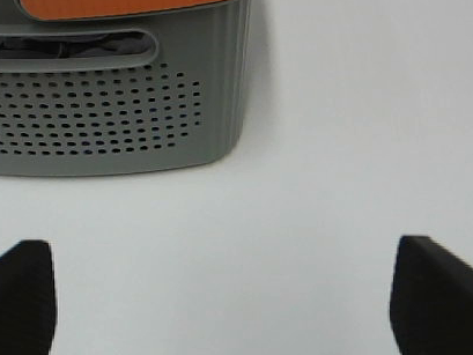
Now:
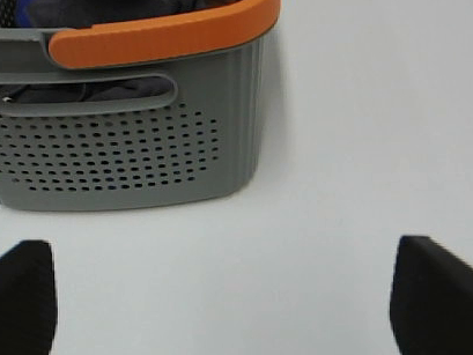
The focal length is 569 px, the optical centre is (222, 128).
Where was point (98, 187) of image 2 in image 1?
[74, 152]
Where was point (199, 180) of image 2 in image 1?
[180, 147]
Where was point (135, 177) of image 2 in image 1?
[113, 142]
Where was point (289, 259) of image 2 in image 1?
[272, 230]
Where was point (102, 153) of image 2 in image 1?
[77, 114]
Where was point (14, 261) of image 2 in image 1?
on the gripper
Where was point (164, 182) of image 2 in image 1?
[144, 147]
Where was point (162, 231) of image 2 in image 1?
[141, 200]
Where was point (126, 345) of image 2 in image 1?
[100, 314]
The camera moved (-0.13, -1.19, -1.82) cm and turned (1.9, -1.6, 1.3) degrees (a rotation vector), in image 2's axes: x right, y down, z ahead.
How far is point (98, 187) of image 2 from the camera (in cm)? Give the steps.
In image 1: (74, 152)
Lens distortion: small
Corrected for the turn = (74, 152) rotated by (-1.9, 1.6, -1.3) degrees = (91, 174)
Disparity in y = 174 - 187 = -13 px
Pixels from centre = 174 - 128 = 46 px
Depth = (focal length * move down - pixels from centre * move ahead) / disparity = (569 * (-1.19) - 46 * (-1.82)) / (-13) = (-677.11 - (-83.72)) / (-13) = -593.39 / (-13) = 45.6 cm
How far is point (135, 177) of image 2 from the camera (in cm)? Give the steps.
In image 1: (113, 142)
Lens distortion: small
Corrected for the turn = (113, 142) rotated by (-1.9, 1.6, -1.3) degrees = (130, 163)
Disparity in y = 163 - 177 = -14 px
Pixels from centre = 163 - 128 = 35 px
Depth = (focal length * move down - pixels from centre * move ahead) / disparity = (569 * (-1.19) - 35 * (-1.82)) / (-14) = (-677.11 - (-63.7)) / (-14) = -613.41 / (-14) = 43.8 cm
